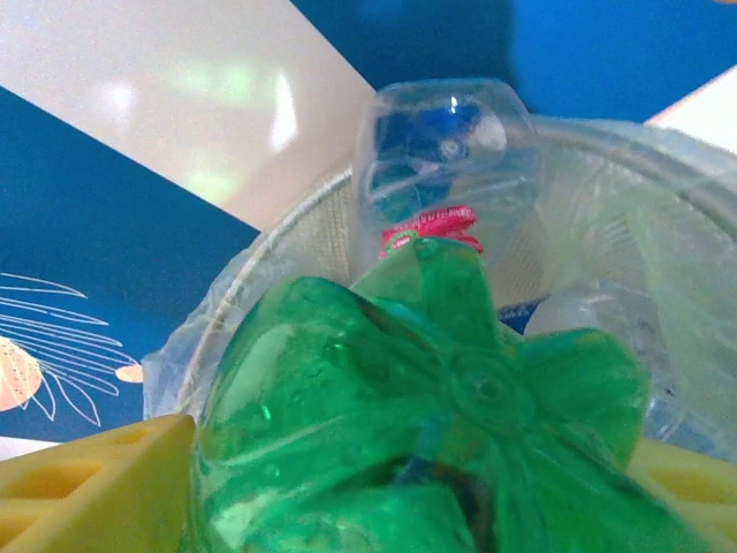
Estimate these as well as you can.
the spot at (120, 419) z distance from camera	19.8 in
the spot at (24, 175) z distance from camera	9.7 in
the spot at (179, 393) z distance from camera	9.0 in
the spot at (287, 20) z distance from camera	8.2 in
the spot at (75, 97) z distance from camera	8.6 in
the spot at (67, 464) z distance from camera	2.8 in
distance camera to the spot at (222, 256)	12.8 in
